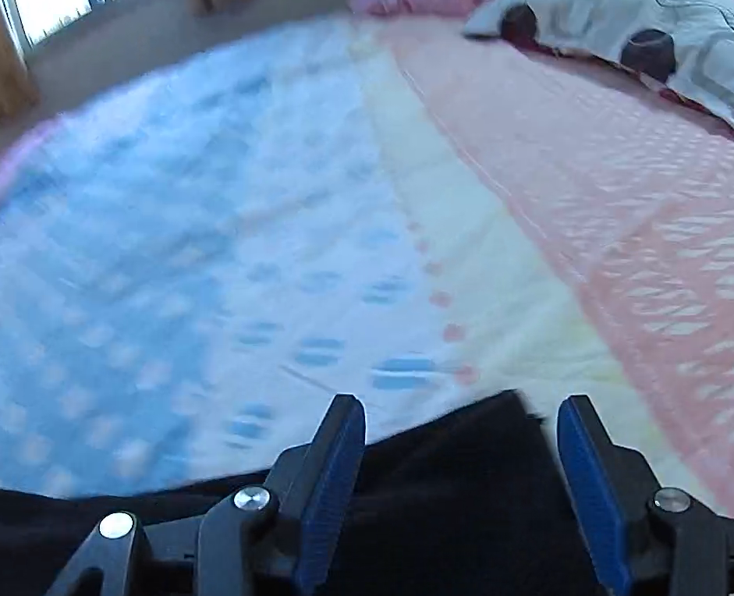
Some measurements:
Of the two, the surface at (235, 572) and the surface at (628, 310), the one nearest the camera is the surface at (235, 572).
The surface at (180, 69) lies at a distance from the surface at (628, 310) of about 1.468 m.
From the surface at (624, 240) to the surface at (106, 195) it is 0.684 m.
The z-distance from the camera to the surface at (624, 240) is 0.257 m.
From the lens, the surface at (106, 195) is about 0.641 m away.
The scene depth at the surface at (731, 91) is 0.332 m.
Of the surface at (733, 498) and the surface at (180, 69), the lower depth value goes to the surface at (733, 498).
